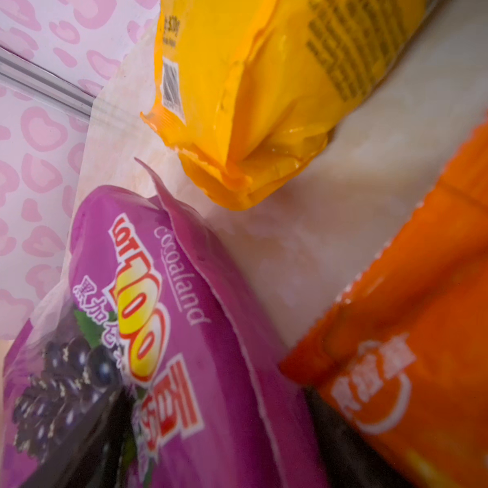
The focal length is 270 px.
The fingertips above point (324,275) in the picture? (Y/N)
N
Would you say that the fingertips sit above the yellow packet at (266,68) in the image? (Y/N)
N
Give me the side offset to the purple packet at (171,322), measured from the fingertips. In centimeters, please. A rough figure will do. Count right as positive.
-1
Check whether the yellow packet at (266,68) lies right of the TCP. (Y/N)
Y
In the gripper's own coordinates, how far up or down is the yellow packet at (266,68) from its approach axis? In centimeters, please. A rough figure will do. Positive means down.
-9
